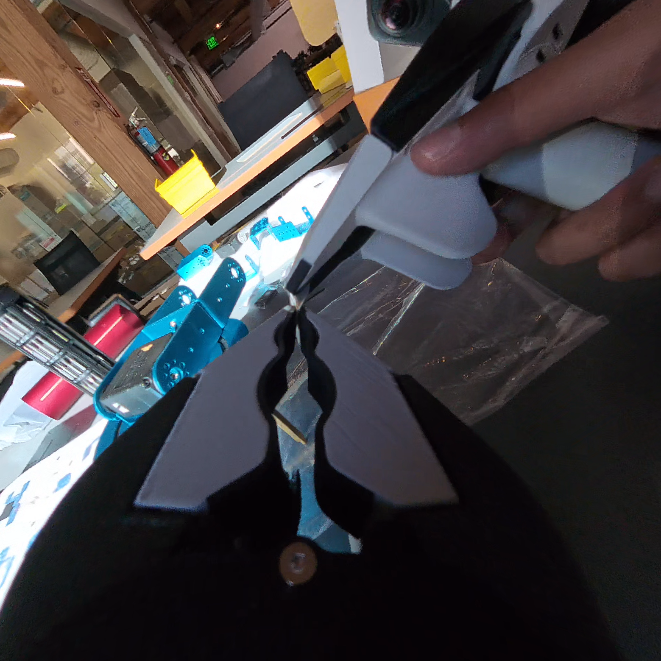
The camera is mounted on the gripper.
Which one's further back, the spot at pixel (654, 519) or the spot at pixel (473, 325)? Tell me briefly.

I'd go with the spot at pixel (473, 325).

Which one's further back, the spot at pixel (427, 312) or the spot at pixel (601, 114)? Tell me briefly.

I'd go with the spot at pixel (427, 312).

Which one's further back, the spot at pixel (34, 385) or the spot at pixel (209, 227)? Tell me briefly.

I'd go with the spot at pixel (209, 227).

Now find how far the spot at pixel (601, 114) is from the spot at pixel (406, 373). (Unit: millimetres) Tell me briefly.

About 142 millimeters, straight-line.

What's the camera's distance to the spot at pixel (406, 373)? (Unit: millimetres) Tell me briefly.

Approximately 216 millimeters.

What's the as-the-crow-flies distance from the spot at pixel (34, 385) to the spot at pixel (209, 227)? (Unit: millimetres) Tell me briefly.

They're about 969 millimeters apart.

